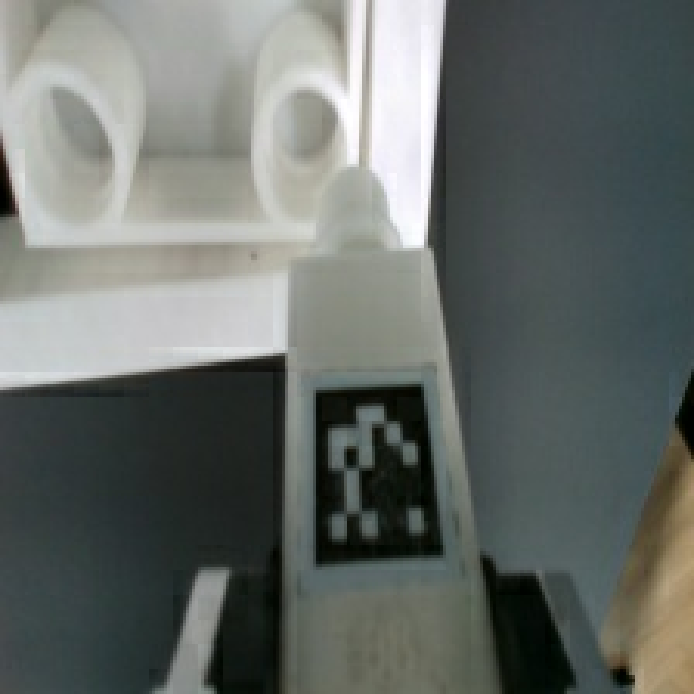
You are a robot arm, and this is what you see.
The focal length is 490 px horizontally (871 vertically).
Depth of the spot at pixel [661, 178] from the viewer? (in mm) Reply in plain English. In camera coordinates, the spot at pixel [661, 178] has a depth of 206 mm.
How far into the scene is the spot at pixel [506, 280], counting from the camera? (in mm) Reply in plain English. The estimated depth of the spot at pixel [506, 280] from the camera is 216 mm.
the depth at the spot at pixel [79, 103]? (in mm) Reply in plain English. Seen from the camera, the spot at pixel [79, 103] lies at a depth of 164 mm.
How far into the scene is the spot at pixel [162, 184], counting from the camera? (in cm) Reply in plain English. The camera is separated from the spot at pixel [162, 184] by 17 cm.
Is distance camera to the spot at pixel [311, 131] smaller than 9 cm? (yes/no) No
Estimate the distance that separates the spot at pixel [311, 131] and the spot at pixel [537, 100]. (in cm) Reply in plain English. The spot at pixel [311, 131] and the spot at pixel [537, 100] sit about 9 cm from each other.
